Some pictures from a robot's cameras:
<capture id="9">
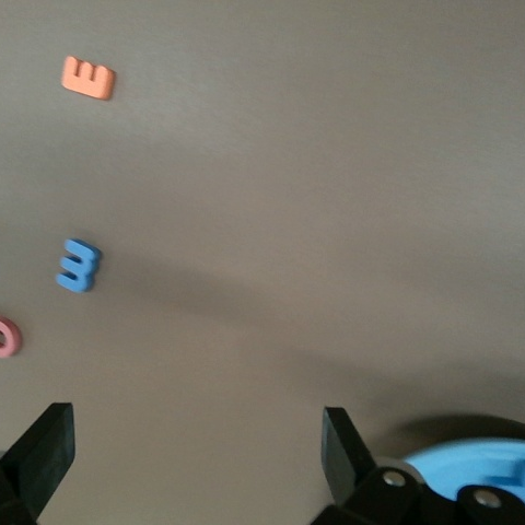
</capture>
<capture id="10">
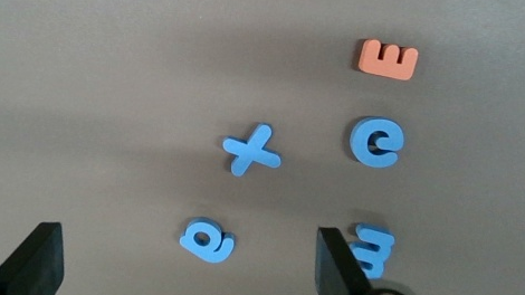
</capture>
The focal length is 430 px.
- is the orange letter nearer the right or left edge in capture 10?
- Right
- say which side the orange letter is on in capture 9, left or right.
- Left
